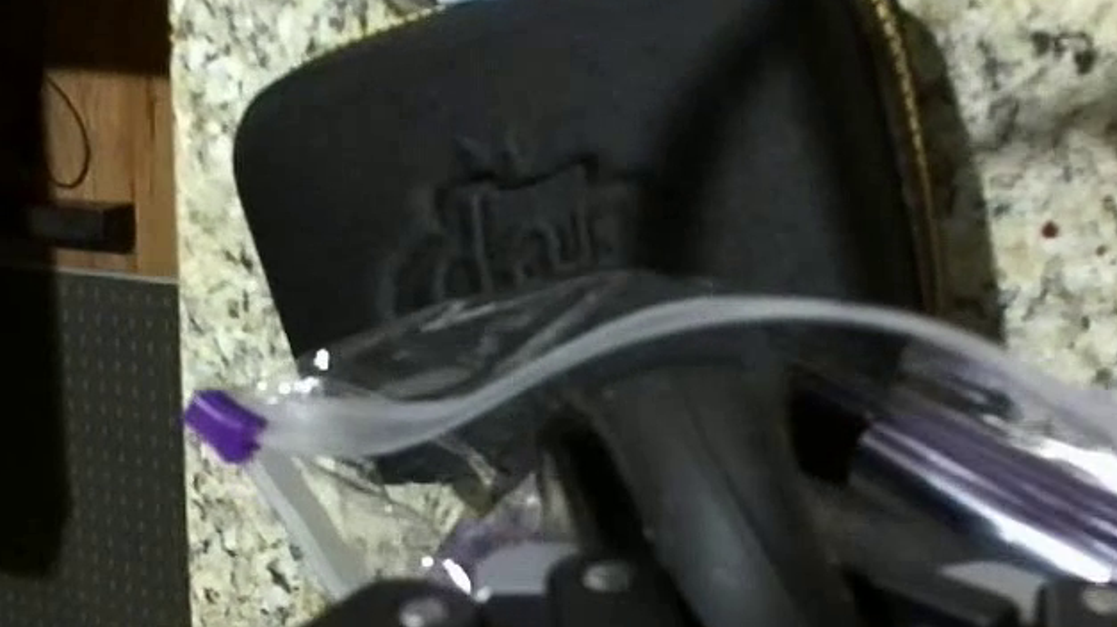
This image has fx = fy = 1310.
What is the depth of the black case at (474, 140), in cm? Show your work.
Actual size ≈ 13.7 cm
Edge pixels: (234, 159), (914, 107)
Apparent size = √((914 - 234)² + (159 - 107)²) = 682 px
Depth = focal length · actual size / apparent size = 1310 · 13.7 / 682 = 26.3 cm
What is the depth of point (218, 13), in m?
0.35
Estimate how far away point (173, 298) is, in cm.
152.6
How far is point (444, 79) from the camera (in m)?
0.26
